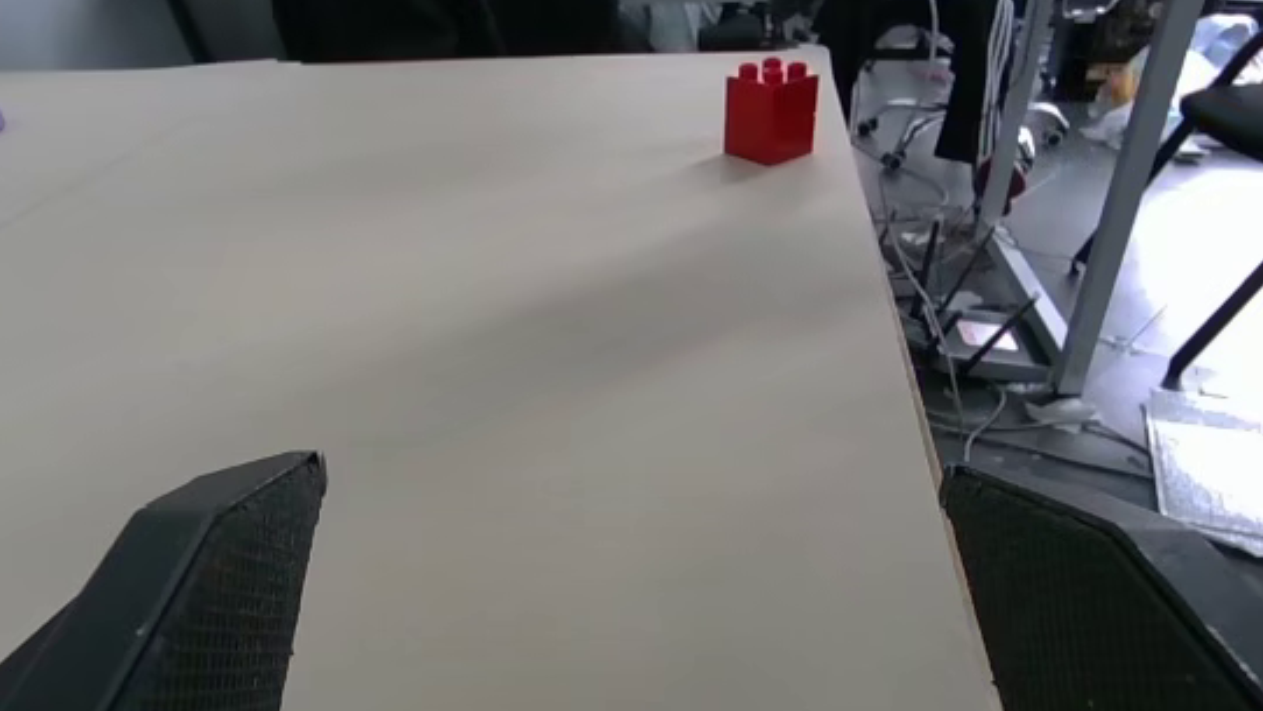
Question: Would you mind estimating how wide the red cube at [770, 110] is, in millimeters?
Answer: 43

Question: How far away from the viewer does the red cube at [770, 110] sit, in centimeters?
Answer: 42.9

